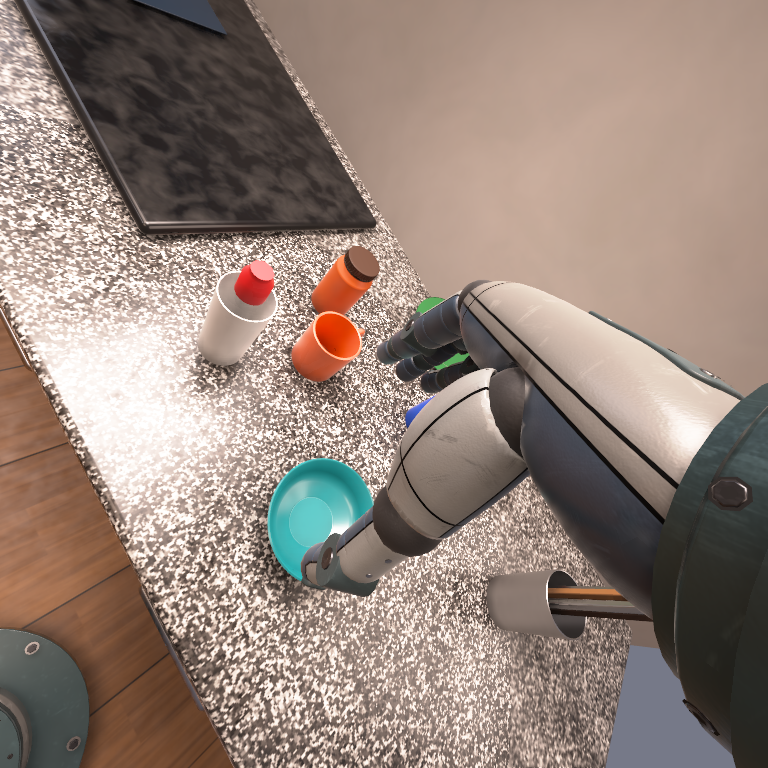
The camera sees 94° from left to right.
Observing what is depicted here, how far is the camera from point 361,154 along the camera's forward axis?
131.8 cm

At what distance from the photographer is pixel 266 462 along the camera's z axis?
529 millimetres

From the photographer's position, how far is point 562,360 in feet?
0.237

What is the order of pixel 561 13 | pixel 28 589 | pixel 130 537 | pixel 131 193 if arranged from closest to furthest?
pixel 130 537, pixel 131 193, pixel 561 13, pixel 28 589

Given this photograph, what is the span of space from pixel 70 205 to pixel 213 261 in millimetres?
191

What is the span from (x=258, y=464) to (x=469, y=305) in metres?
0.480

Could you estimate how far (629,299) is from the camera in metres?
0.935

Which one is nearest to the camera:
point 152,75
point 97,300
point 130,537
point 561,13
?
point 130,537

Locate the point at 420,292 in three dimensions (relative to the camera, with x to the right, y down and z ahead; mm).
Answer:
(96, -240, 939)

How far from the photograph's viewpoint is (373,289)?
83.1 cm

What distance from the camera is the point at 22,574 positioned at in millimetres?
945

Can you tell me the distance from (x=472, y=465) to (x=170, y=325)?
565mm

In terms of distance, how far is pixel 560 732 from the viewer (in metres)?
0.647

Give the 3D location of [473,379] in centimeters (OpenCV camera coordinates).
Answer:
(2.2, -0.1, 8.6)

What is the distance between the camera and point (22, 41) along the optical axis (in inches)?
22.27

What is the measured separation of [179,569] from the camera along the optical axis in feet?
1.379

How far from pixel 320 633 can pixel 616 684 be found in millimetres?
741

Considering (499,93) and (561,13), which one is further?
(499,93)

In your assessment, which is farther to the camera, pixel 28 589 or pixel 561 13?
pixel 28 589

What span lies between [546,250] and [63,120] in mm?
1069

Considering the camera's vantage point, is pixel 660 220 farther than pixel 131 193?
Yes

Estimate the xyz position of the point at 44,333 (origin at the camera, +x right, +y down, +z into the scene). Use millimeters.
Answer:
(-411, -61, 434)

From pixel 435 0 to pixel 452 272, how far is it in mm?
732
